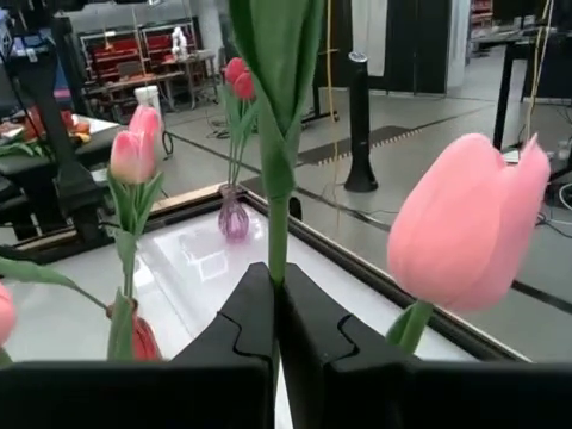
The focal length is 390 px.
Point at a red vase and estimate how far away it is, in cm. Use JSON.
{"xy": [143, 337], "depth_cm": 45.3}
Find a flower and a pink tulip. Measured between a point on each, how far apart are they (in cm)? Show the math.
Flower: at (132, 156), depth: about 30.2 cm
Pink tulip: at (464, 225), depth: about 9.2 cm
Offset across the image: about 14.5 cm
Depth offset = 30.2 - 9.2 = 21.0 cm
Distance = sqrt(offset across the image^2 + depth offset^2) = sqrt(14.5^2 + 21.0^2) = 25.5 cm
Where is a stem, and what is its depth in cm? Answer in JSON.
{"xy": [278, 204], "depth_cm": 9.8}
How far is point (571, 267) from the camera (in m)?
1.924
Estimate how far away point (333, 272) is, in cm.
64.1
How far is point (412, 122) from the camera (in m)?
4.776
